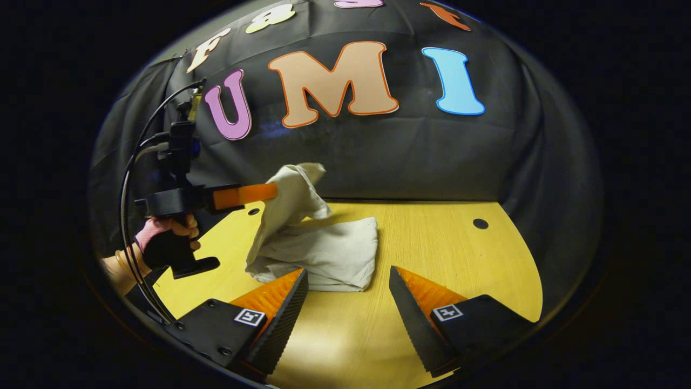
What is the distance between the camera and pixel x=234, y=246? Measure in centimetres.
47.7 cm
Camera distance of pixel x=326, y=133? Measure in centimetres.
49.1 cm
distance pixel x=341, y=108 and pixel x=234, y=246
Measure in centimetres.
60.2 cm
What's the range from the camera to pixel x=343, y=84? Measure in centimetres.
38.4 cm
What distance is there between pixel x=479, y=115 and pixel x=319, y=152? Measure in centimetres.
53.3 cm
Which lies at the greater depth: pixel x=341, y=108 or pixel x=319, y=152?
pixel x=319, y=152
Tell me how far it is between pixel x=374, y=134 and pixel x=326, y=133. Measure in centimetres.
14.5 cm
